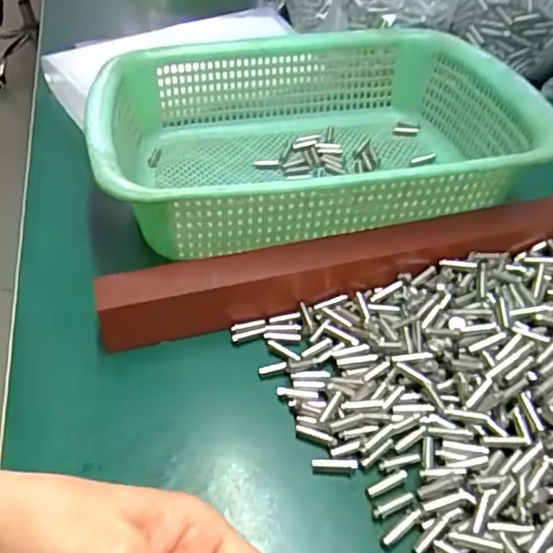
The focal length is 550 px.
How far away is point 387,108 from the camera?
1.662 feet

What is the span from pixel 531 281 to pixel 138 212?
0.24 m

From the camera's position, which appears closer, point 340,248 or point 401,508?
point 401,508

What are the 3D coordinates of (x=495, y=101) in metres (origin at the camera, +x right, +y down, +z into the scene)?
(0.158, -0.127, 0.411)

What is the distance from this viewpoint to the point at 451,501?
0.25m

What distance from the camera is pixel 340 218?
349 millimetres

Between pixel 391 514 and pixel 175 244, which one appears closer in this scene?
pixel 391 514

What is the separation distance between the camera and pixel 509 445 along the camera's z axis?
277 mm

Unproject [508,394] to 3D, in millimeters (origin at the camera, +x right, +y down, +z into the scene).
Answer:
(119, 61, 296)

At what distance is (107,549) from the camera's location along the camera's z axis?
17.8 cm

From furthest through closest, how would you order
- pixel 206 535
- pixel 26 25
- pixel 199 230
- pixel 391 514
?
pixel 26 25, pixel 199 230, pixel 391 514, pixel 206 535

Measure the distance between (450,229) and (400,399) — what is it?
0.12m

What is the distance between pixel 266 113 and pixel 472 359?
28.9 cm

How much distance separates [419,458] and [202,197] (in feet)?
0.57

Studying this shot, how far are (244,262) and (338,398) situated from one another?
0.09 metres

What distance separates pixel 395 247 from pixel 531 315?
8.4 centimetres

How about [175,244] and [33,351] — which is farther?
[33,351]

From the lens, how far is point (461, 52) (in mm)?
450

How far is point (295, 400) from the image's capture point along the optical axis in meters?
0.29

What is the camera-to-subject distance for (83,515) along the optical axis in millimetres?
185

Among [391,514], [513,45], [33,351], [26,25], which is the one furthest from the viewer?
[26,25]

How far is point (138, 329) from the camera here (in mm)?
308

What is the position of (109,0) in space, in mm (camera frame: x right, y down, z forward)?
(-334, -551, 1070)
